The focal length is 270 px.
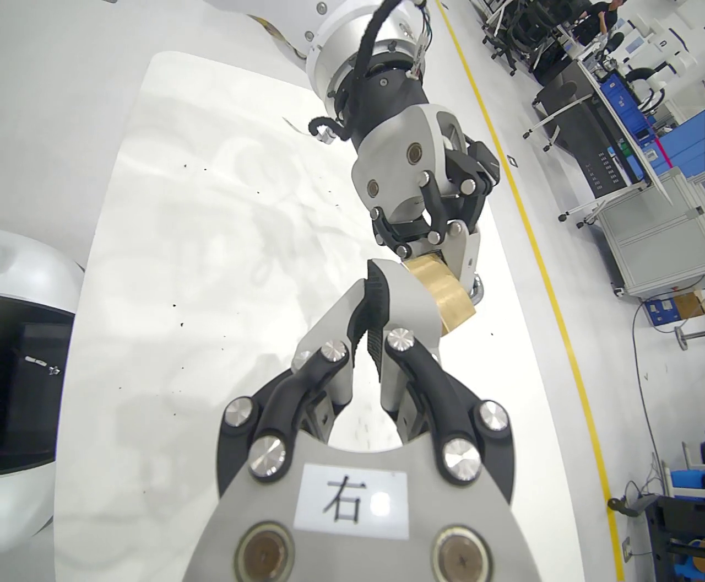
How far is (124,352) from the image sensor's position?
22.3 cm

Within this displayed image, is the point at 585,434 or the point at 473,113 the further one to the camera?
the point at 473,113

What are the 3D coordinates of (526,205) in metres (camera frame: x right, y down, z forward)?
(1.434, -0.600, 2.187)

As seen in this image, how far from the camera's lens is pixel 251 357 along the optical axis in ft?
0.867

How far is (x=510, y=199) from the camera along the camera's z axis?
210.5cm

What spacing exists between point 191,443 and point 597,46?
5424 mm

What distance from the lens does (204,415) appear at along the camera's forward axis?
0.757ft

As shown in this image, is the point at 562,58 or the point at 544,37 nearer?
the point at 544,37

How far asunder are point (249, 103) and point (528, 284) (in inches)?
77.75

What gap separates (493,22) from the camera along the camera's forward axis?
3.499 meters

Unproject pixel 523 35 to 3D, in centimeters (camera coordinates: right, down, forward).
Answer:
(222.5, -325.2, 325.4)

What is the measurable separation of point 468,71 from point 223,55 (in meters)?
2.667

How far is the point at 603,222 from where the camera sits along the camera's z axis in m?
2.517

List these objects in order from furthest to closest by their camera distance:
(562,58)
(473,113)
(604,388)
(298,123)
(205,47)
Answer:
(562,58)
(473,113)
(604,388)
(205,47)
(298,123)

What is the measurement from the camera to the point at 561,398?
152.3 centimetres

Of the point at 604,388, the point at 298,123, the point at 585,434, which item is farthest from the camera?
the point at 604,388

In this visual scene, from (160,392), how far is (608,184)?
10.677 ft

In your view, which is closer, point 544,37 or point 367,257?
point 367,257

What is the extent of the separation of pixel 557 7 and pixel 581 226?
301.2cm

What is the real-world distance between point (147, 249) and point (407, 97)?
28.3cm

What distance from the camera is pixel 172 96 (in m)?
0.328

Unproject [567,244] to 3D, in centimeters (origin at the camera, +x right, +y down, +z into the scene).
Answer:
(185.4, -28.3, 225.4)

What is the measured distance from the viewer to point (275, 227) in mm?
324
